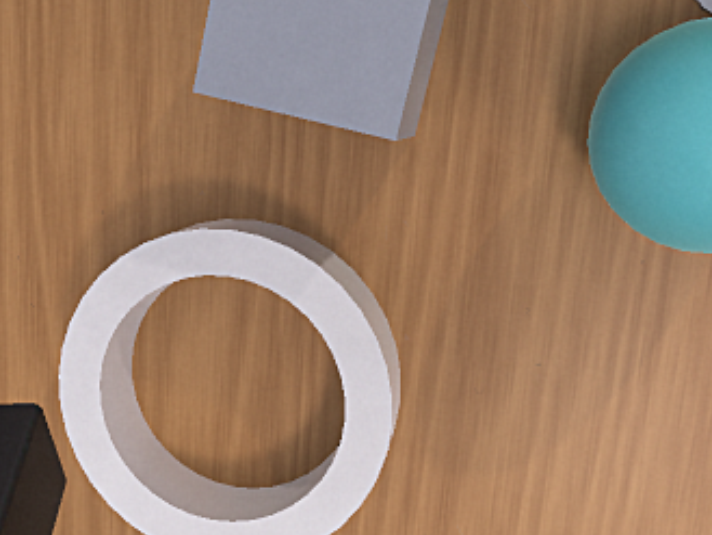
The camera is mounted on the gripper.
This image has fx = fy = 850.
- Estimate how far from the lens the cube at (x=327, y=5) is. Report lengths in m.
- The cube at (x=327, y=5) sits about 0.200m away.
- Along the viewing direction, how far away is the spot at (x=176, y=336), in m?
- The camera is 0.276m from the spot at (x=176, y=336).
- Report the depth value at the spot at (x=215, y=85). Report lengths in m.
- It's 0.207m away.
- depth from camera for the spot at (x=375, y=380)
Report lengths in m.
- It's 0.243m away.
